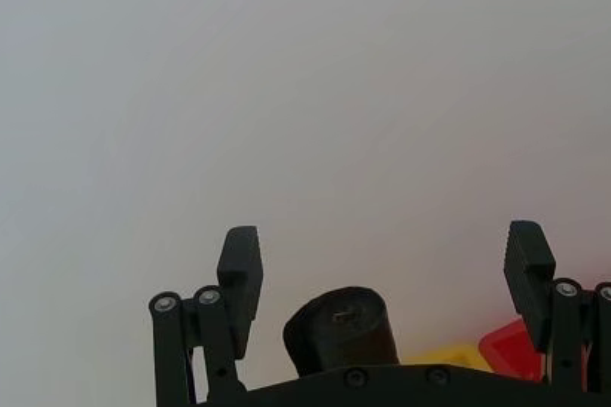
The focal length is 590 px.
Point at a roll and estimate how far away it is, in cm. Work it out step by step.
Location: (341, 330)
Edge pixels: (282, 337), (389, 323)
Size in pixels = √((389 − 282)² + (337 − 323)²) = 108 px
True size ≈ 5.7 cm
Depth = focal length × true size ÷ size in pixels = 590 × 5.7 ÷ 108 = 31.1 cm
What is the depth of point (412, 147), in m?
0.402
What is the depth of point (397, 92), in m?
0.387
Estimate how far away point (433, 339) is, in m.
0.447
